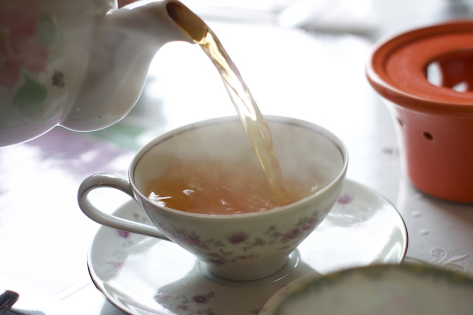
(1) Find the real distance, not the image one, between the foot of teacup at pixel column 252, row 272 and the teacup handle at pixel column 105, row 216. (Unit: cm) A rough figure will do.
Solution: About 8cm.
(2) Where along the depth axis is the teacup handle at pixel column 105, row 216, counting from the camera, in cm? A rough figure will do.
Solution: About 38cm.
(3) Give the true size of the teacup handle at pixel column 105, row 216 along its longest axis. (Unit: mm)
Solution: I make the teacup handle at pixel column 105, row 216 about 49mm.
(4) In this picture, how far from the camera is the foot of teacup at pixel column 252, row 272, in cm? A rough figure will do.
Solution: That's 36cm.
